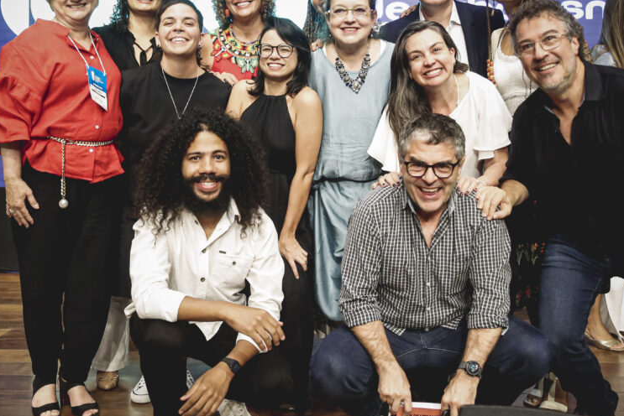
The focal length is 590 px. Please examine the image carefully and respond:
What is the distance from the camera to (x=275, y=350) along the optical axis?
204 centimetres

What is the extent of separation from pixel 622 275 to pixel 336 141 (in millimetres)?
1163

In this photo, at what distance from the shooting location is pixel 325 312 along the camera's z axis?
7.86 ft

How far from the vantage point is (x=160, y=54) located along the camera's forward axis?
8.32 ft

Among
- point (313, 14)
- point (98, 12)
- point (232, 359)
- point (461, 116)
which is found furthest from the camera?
point (98, 12)

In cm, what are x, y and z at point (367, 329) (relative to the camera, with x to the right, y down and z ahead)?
(18, 39, 191)

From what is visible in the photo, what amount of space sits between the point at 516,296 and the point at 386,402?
0.84 metres

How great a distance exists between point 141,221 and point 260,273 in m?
0.45

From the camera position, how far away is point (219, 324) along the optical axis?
2.10 metres

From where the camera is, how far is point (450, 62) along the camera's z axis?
2.19 m

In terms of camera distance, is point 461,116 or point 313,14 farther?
point 313,14

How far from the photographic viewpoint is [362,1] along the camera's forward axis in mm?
2322

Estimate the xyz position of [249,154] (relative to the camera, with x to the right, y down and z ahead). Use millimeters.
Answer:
(-226, -194, 2148)

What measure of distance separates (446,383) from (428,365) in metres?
0.16

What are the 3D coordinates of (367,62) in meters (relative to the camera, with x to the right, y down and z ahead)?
(0.23, -0.59, 2.40)

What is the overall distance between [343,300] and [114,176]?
112cm

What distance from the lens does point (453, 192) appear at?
1962mm

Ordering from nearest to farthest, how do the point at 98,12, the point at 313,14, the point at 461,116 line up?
1. the point at 461,116
2. the point at 313,14
3. the point at 98,12

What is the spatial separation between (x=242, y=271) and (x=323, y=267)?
449 mm

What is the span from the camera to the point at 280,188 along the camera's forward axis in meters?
2.40

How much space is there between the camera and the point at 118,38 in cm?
271
